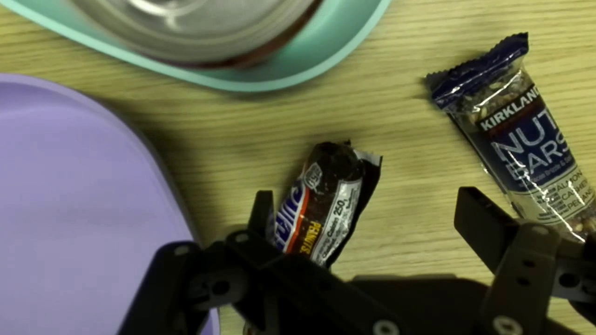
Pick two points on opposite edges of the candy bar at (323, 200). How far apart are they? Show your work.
Real span ≈ 3.4 cm
Edges: (292, 184), (358, 218)
Apparent span = sqrt((358 - 292)^2 + (218 - 184)^2) = 74 px
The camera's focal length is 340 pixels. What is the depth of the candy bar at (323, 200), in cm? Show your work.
Distance from the camera = focal length * real span / apparent span = 340 * 3.4 / 74 = 15.6 cm
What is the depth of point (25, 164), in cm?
16.5
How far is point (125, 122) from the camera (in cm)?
14.2
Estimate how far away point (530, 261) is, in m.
0.096
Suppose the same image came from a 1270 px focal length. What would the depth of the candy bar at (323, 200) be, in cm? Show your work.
Distance from the camera = focal length * real span / apparent span = 1270 * 3.4 / 74 = 58.4 cm
